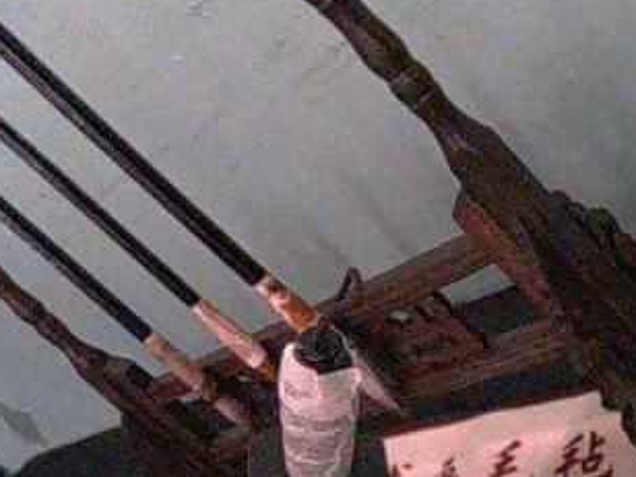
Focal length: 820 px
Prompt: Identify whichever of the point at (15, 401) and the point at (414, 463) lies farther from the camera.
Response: The point at (15, 401)

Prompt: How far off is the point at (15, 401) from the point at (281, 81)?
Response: 572 mm

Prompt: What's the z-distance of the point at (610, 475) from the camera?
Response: 304 mm

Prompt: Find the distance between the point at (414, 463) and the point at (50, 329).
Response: 189 mm

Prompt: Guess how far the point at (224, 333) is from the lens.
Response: 338 mm

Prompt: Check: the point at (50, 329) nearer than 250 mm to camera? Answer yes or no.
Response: No

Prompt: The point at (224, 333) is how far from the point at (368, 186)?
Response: 137 mm

